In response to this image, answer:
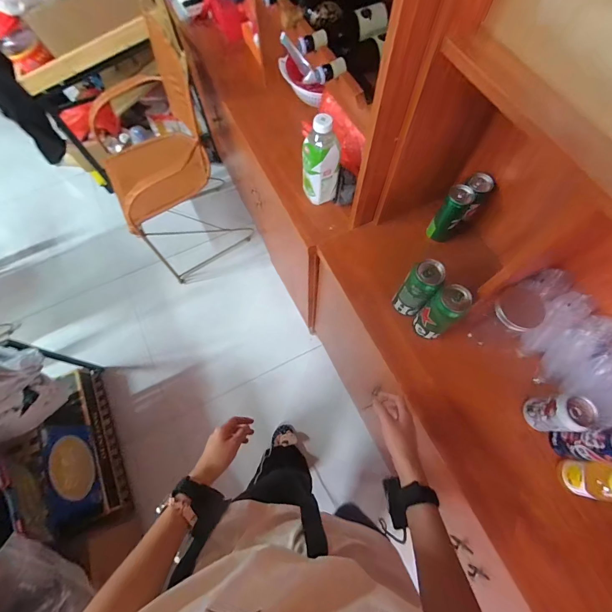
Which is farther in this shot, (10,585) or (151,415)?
(151,415)

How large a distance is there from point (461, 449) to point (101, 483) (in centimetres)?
118.4

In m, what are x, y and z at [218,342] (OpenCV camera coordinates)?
(-0.430, 0.182, 1.555)

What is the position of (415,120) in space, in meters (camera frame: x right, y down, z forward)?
(0.189, -0.320, 0.547)

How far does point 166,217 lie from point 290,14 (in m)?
1.12

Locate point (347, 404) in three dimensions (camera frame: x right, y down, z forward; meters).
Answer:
(0.174, 0.410, 1.314)

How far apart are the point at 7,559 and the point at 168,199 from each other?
1148 millimetres

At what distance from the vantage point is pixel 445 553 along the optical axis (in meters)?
0.39

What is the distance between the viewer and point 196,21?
109.2 cm

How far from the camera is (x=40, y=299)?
1.55 meters

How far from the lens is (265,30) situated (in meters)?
0.86

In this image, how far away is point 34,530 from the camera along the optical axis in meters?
0.77

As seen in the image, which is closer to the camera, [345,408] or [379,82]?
[379,82]

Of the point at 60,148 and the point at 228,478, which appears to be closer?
the point at 228,478

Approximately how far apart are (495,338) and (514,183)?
332 mm

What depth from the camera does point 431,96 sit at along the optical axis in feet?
1.69

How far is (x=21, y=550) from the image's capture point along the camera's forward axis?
2.395 ft

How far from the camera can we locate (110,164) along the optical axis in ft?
4.40

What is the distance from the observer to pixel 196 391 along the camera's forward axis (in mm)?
1448

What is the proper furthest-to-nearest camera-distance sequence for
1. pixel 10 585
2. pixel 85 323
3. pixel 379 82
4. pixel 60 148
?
pixel 60 148 > pixel 85 323 > pixel 10 585 > pixel 379 82

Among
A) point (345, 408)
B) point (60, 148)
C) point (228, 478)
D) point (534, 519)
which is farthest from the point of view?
point (60, 148)

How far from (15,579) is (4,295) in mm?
1290

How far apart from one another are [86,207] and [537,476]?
225.9 cm
